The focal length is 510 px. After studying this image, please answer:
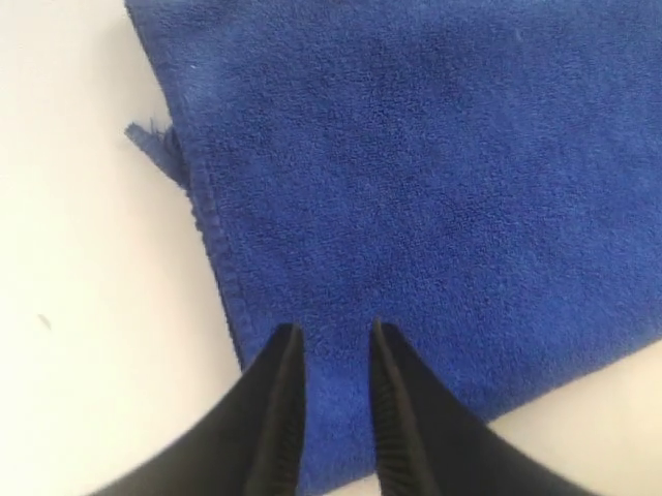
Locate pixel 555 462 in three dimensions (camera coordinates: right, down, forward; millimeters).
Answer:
(96, 100, 217)

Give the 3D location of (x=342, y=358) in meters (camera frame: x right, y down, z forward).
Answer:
(0.005, 0.047, 0.181)

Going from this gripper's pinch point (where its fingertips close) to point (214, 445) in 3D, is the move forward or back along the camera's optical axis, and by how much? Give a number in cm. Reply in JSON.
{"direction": "back", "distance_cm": 5.0}

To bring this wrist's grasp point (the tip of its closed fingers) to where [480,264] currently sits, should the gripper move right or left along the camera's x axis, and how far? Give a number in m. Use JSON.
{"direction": "right", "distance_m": 0.056}

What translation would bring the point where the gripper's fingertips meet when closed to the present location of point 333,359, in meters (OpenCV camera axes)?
(0.000, 0.016, 0.060)

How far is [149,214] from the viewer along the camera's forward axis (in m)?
0.179

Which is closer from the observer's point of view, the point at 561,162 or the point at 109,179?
the point at 109,179

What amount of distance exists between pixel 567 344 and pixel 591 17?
0.430 ft

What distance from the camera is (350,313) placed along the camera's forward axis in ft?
0.601

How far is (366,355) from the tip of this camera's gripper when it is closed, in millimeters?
67

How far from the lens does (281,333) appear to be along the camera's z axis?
0.108 meters

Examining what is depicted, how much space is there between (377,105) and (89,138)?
101 mm

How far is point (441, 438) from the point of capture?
7.2cm

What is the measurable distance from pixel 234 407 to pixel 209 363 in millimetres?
107

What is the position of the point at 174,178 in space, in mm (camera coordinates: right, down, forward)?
(-54, -16, 179)

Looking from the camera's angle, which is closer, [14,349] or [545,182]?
[14,349]

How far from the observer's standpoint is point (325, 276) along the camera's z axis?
18.1cm

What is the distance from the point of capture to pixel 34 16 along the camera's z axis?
0.171m

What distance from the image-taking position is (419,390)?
8.6cm

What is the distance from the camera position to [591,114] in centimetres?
20.9

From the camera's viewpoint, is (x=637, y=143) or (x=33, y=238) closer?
(x=33, y=238)

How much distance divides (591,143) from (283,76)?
0.128 m

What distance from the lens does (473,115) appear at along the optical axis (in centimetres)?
19.6

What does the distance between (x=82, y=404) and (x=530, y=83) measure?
200 millimetres

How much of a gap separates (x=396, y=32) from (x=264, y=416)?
0.152m
